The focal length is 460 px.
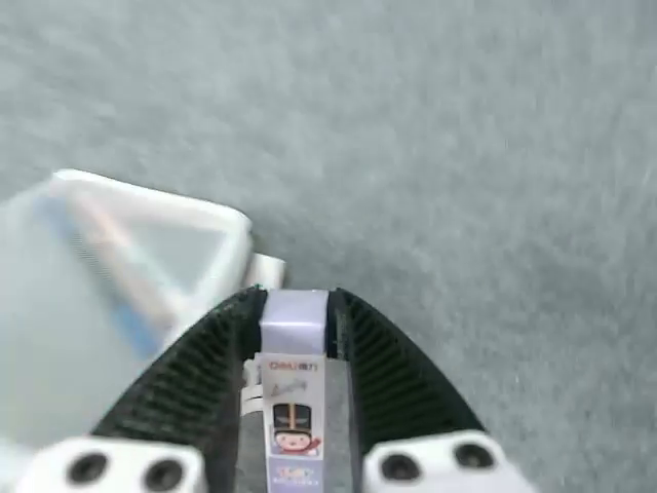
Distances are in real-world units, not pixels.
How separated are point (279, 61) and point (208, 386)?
263 millimetres

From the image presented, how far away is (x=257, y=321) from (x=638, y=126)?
29.1 cm

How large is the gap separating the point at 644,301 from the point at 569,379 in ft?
0.220

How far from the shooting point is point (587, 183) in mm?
295

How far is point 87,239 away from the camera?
1.020 feet

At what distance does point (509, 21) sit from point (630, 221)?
0.149 meters

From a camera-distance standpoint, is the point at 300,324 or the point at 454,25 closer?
the point at 300,324

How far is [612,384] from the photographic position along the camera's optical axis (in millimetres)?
287

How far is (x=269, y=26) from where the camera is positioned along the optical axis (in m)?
0.313

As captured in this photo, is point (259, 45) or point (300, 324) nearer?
point (300, 324)

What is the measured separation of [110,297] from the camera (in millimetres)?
308

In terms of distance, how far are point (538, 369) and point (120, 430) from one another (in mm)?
271

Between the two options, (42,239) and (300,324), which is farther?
(42,239)

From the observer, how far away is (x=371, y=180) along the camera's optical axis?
0.994 ft

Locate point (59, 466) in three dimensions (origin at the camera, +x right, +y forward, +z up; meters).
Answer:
(-0.040, 0.071, -0.034)

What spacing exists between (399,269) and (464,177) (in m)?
0.072

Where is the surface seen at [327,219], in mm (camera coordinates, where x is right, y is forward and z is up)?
(3, 303, 14)

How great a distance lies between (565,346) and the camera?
290mm

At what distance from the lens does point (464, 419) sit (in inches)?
3.36

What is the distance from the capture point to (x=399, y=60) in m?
0.306

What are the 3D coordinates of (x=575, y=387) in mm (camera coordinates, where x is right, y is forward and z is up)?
(155, 288, -90)
